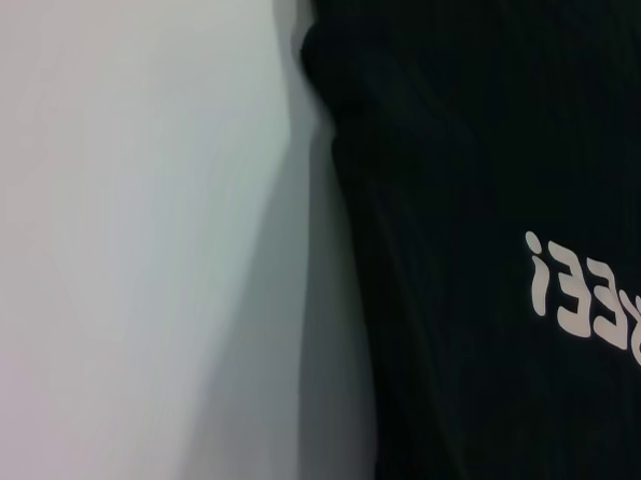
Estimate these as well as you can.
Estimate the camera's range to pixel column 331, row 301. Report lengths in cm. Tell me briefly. Looking through the camera, pixel column 331, row 301 is about 24.6 centimeters away.
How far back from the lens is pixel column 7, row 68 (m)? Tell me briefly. From the lens, pixel column 7, row 68 is about 0.190 meters away.
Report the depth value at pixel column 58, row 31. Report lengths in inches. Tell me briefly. Pixel column 58, row 31 has a depth from the camera of 8.1 inches.
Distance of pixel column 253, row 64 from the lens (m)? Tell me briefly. The distance from the camera to pixel column 253, row 64 is 0.261 meters.
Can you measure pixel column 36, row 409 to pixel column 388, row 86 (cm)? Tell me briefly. Pixel column 36, row 409 and pixel column 388, row 86 are 19.3 centimeters apart.
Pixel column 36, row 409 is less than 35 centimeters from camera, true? yes
